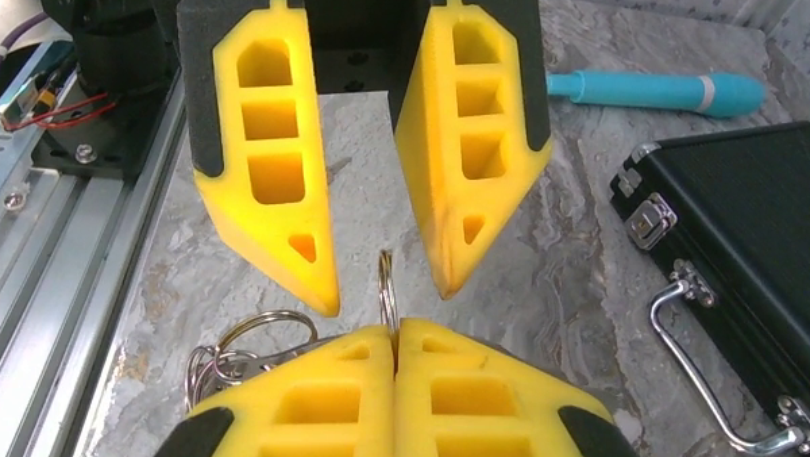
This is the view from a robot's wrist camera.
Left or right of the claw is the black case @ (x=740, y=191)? The lateral correction needed for the black case is to the right.
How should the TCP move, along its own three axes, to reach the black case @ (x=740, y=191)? Using the gripper's own axes, the move from the fingertips to the black case @ (x=740, y=191) is 25.0 cm to the right, 11.3 cm down and 25.4 cm forward.
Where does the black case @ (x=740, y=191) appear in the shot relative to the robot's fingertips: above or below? The black case @ (x=740, y=191) appears above the robot's fingertips in the shot.
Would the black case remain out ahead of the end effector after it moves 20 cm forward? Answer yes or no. Yes.
